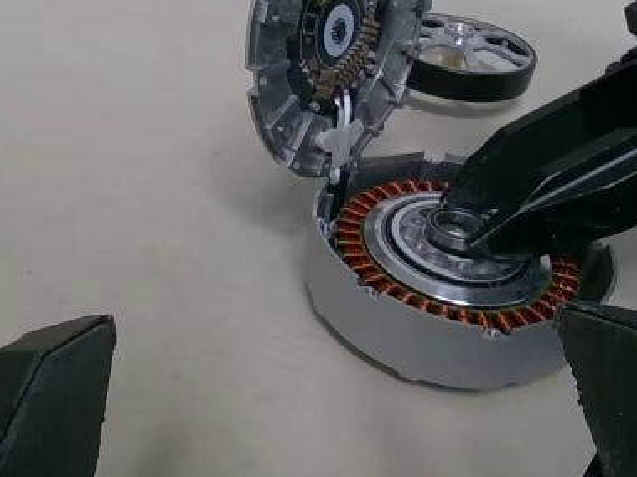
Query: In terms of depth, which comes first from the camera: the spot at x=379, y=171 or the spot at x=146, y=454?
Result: The spot at x=146, y=454, I think.
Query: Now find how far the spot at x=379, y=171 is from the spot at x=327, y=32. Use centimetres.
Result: Looks like 5.5 centimetres.
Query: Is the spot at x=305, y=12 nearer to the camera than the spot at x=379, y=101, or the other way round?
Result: The spot at x=305, y=12 is closest.
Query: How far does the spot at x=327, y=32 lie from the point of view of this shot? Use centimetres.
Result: Roughly 19.9 centimetres.
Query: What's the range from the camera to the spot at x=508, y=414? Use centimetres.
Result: That's 18.7 centimetres.
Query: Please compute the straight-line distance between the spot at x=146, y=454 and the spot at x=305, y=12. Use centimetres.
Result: About 12.6 centimetres apart.
